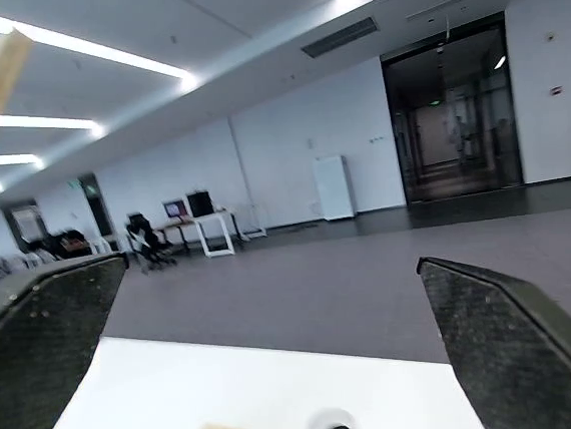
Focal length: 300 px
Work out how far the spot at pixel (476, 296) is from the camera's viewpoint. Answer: Approximately 7.2 cm.
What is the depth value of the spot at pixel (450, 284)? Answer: Approximately 8.2 cm.
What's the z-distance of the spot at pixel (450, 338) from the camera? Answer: Approximately 8.0 cm.
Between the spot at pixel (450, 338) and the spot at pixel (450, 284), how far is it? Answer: Approximately 1.4 cm.
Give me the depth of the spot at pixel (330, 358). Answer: Approximately 44.8 cm.
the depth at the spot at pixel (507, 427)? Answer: Approximately 6.1 cm.
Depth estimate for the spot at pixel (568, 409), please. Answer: Approximately 4.8 cm.
